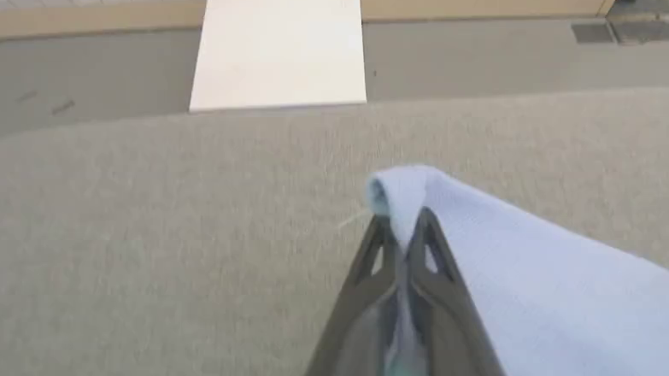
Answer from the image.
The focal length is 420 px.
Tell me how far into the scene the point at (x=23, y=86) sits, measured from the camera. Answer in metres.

roughly 0.79 m

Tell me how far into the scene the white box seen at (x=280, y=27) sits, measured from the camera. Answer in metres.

roughly 0.60 m

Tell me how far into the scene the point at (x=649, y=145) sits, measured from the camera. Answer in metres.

roughly 0.23 m

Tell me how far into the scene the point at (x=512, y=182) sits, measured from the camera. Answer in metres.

roughly 0.23 m

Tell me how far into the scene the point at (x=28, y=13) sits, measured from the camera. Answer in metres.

roughly 0.77 m

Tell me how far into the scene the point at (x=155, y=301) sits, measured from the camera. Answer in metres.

roughly 0.22 m

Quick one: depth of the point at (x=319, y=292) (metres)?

roughly 0.21 m

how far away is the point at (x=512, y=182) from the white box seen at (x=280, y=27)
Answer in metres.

roughly 0.46 m

